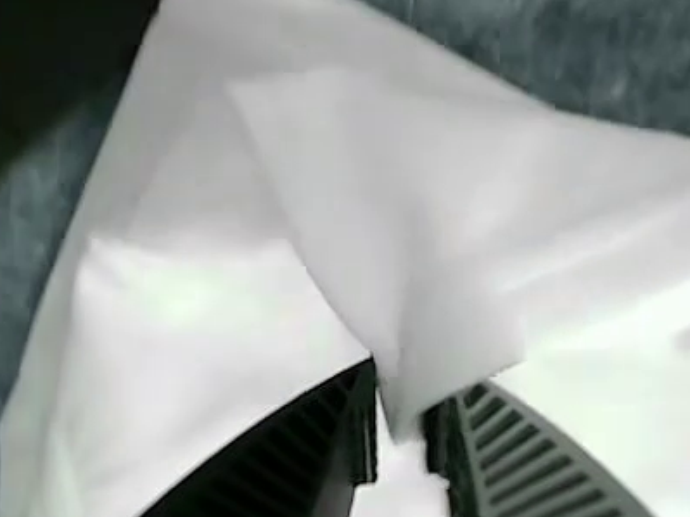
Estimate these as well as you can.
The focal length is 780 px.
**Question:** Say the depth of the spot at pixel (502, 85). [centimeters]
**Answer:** 14.4 centimeters

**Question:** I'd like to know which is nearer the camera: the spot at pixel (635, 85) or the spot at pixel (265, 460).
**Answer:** The spot at pixel (265, 460)

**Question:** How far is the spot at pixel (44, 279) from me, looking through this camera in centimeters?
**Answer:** 16.6 centimeters

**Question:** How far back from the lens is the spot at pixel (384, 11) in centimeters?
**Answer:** 14.2 centimeters

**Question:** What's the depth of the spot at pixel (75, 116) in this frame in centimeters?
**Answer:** 15.5 centimeters

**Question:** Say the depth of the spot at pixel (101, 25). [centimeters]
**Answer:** 14.9 centimeters

